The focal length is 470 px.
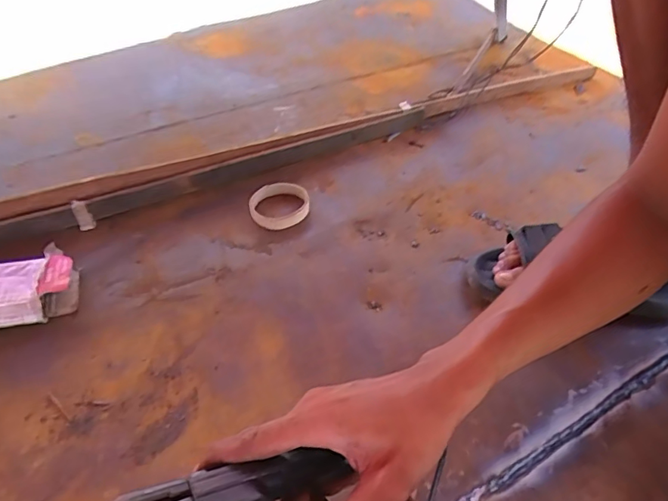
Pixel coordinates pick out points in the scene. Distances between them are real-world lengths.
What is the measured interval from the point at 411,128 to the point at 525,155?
210 mm

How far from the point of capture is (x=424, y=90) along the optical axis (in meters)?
1.108

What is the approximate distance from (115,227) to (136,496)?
51.7 cm

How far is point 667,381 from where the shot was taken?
0.524 meters

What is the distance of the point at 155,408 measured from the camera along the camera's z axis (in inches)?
19.79

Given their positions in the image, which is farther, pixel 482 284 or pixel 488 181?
pixel 488 181

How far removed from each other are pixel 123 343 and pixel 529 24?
1.217 meters

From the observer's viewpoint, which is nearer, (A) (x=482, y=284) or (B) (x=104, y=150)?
(A) (x=482, y=284)

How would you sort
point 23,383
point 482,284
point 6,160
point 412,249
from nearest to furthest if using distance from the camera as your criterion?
point 23,383 → point 482,284 → point 412,249 → point 6,160

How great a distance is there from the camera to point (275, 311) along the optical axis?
58.9 cm

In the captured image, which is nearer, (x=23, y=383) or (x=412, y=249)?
(x=23, y=383)

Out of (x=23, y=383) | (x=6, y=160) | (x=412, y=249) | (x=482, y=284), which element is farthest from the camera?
(x=6, y=160)

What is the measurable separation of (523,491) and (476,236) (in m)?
0.357

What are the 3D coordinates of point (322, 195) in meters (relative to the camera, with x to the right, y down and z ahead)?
(-0.017, -0.086, 0.747)

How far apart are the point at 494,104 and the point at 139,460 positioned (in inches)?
34.49

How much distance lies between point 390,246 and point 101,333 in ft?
1.271

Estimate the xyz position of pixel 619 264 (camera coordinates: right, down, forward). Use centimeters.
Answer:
(20.8, 1.0, 34.6)

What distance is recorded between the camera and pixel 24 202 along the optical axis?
0.650 m

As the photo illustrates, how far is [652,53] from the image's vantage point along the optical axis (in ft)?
1.514

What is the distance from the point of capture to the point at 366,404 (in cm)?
28.9

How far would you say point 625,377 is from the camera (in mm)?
528

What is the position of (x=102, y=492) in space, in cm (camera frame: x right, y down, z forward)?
(-21.7, 22.7, 44.5)

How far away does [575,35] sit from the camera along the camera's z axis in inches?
31.76
